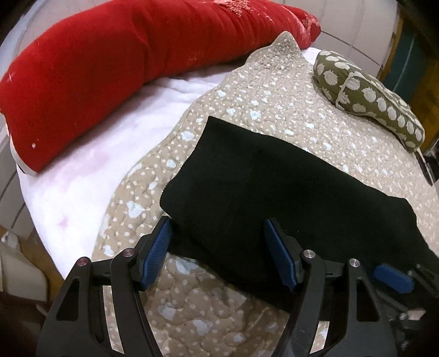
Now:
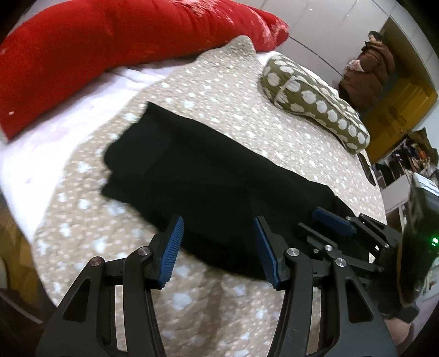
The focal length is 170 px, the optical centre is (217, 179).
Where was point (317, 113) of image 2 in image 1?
[378, 111]
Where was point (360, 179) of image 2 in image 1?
[421, 181]
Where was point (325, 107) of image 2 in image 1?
[385, 104]
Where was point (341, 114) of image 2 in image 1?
[399, 110]
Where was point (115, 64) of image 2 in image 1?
[156, 75]
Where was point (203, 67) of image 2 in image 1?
[255, 69]
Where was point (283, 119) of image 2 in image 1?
[349, 123]
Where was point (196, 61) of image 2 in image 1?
[246, 64]
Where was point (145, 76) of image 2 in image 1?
[195, 85]
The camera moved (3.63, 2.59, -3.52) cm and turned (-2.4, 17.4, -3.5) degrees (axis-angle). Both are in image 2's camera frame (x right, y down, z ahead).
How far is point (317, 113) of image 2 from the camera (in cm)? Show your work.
Match in image 1: (378, 111)
Lens distortion: too large to triangulate
Estimated depth ≈ 35.7 cm
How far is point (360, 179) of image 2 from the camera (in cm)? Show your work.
Match in image 1: (421, 181)
Lens distortion: too large to triangulate
Estimated depth ≈ 38.1 cm
